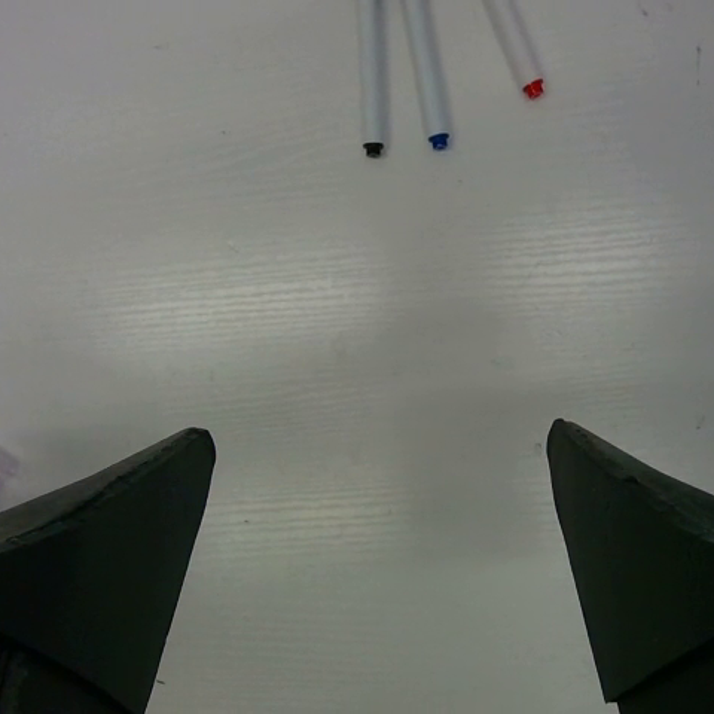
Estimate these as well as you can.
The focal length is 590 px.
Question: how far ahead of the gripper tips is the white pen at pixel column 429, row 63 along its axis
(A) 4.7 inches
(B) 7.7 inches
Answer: B

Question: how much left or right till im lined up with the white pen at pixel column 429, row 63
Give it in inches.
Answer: Right: 0.8 inches

